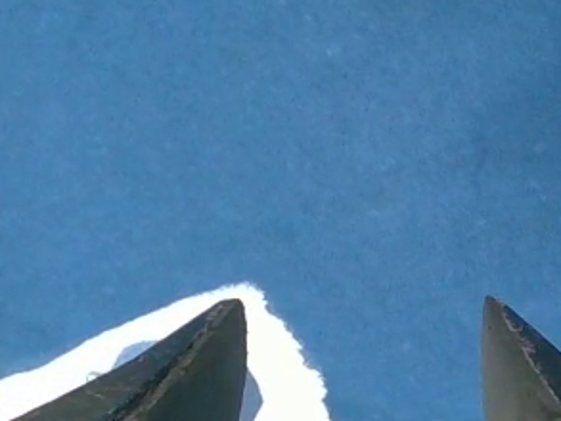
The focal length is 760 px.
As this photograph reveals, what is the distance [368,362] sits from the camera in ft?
0.883

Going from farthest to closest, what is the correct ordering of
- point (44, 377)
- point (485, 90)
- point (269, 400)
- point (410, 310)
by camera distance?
point (44, 377), point (269, 400), point (410, 310), point (485, 90)

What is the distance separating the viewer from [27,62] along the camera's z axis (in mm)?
273

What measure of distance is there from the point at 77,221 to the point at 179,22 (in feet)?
0.289

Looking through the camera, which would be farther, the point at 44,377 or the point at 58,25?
the point at 44,377

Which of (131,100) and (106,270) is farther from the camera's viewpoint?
(106,270)

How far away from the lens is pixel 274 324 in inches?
10.92

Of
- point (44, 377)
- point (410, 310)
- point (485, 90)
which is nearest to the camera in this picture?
point (485, 90)

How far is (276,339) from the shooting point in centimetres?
28.0

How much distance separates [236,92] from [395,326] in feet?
0.315

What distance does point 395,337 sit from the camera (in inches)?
10.30

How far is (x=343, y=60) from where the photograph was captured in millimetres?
233

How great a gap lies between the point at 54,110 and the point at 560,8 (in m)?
0.174

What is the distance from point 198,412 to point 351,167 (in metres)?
0.142

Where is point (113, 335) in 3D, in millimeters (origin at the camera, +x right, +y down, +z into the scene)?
(-64, 49, 305)

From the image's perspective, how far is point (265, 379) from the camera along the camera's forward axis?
0.288m

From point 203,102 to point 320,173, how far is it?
1.78 inches

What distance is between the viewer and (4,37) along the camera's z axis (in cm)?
27.2

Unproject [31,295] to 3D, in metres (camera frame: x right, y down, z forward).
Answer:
(-0.097, 0.034, 0.312)

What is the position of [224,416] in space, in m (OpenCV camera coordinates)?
(-0.009, 0.036, 0.133)

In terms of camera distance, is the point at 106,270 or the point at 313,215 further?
the point at 106,270

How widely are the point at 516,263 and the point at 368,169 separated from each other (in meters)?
0.057

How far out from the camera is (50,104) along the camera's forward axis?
277 millimetres
